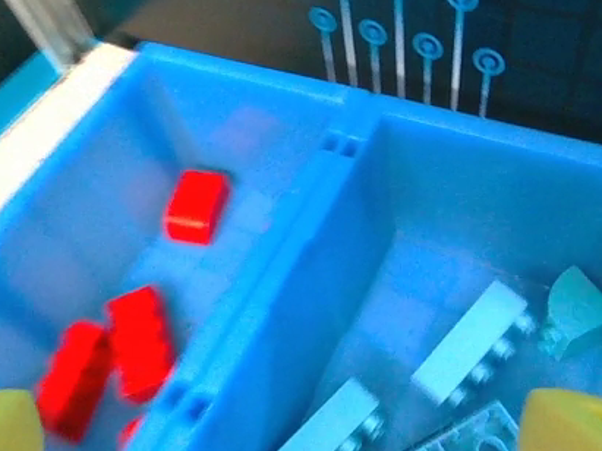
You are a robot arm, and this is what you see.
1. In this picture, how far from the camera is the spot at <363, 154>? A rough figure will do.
Around 275 mm.
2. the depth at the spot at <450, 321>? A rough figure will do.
Around 331 mm.
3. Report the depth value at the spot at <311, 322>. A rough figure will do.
Around 284 mm.
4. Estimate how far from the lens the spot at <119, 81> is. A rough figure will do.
Around 334 mm.
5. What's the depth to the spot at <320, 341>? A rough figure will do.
Around 304 mm.
